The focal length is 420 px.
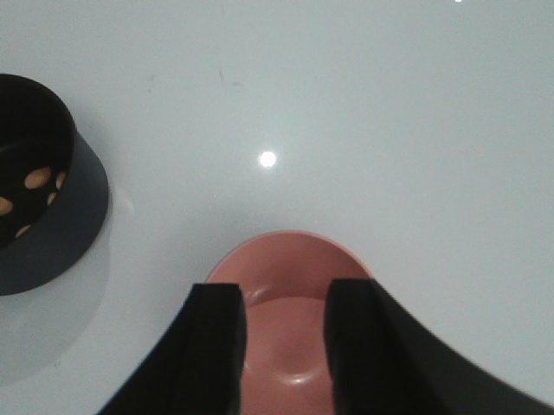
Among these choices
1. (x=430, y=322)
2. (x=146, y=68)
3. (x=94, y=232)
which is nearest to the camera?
(x=430, y=322)

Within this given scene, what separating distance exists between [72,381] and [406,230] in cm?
29.8

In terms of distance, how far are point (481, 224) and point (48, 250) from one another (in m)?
0.357

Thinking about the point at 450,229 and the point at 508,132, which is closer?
the point at 450,229

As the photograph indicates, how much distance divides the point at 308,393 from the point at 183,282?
0.135m

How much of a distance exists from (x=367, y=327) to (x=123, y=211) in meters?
0.346

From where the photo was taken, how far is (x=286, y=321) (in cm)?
33.3

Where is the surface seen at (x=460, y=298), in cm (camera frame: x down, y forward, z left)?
(8.2, 34.9, -14.7)

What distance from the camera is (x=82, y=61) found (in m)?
0.481

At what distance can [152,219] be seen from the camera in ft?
1.280

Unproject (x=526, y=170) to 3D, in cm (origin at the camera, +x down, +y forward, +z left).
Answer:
(-2.6, 39.9, -22.9)

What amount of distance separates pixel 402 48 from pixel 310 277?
0.291 meters

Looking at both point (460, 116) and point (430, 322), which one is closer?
point (430, 322)

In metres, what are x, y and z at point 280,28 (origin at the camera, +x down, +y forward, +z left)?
(-0.196, 0.492, 0.000)

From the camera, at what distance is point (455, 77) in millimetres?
451

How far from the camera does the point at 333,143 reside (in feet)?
1.380

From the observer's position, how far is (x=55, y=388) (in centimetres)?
32.8

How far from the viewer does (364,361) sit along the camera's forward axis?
0.262 feet

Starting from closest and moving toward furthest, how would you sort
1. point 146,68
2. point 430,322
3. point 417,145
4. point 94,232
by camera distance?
point 430,322, point 94,232, point 417,145, point 146,68

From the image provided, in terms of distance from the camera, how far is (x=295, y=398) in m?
0.312

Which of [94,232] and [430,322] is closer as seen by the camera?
[430,322]

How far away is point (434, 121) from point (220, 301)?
383 mm

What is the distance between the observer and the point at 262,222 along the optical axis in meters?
0.384
